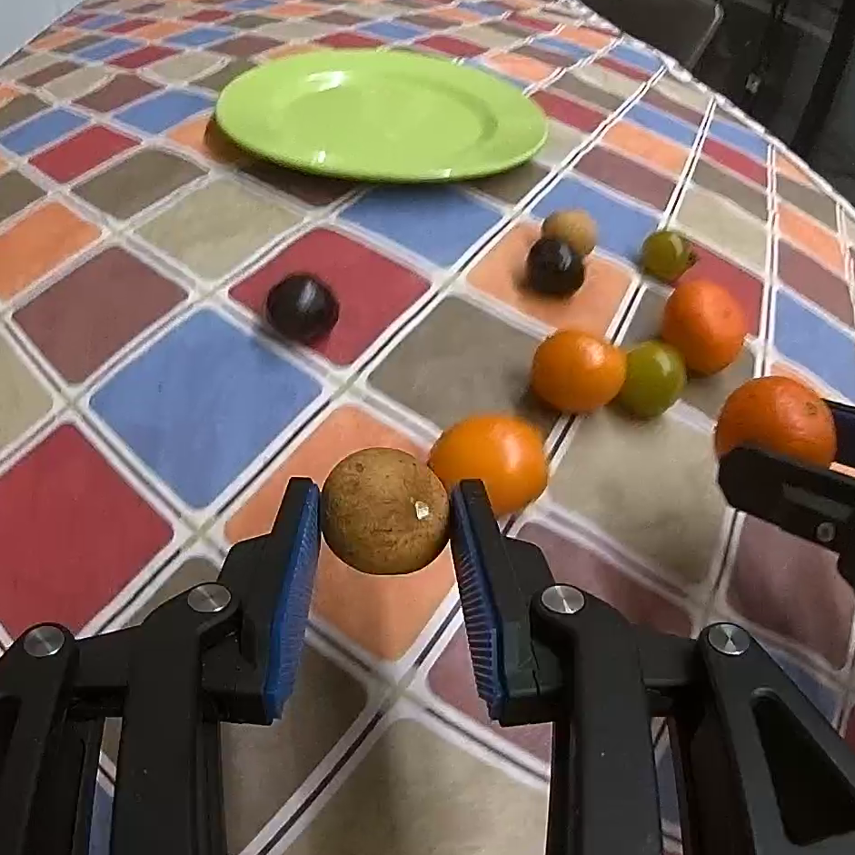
teleop here, will the brown round fruit at x=385, y=510 fit between the pads at 1 centimeter open? Reply YES or NO.
Answer:
NO
Depth of the bench at x=200, y=390 from the viewer? Use a full sentence.
Answer:
Along the camera's viewing axis, the bench at x=200, y=390 is 20.0 centimeters out.
What's the z-distance of the brown round fruit at x=385, y=510 from the camera? Use a full sentence.
Answer:
Measured from the camera, the brown round fruit at x=385, y=510 is 10.7 centimeters away.
